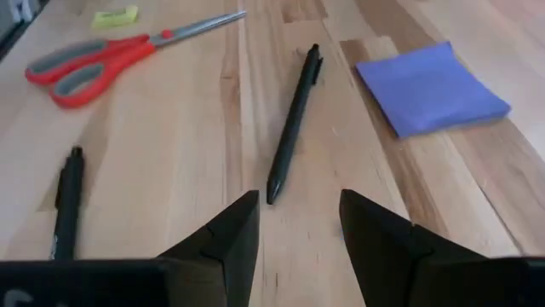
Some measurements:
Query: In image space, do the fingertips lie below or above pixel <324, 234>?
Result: above
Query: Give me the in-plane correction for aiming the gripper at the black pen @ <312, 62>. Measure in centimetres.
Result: 1.6 to the right / 4.7 up
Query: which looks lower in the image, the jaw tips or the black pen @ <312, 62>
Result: the jaw tips
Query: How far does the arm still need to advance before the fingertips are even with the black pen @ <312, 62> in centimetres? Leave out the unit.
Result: 13.0
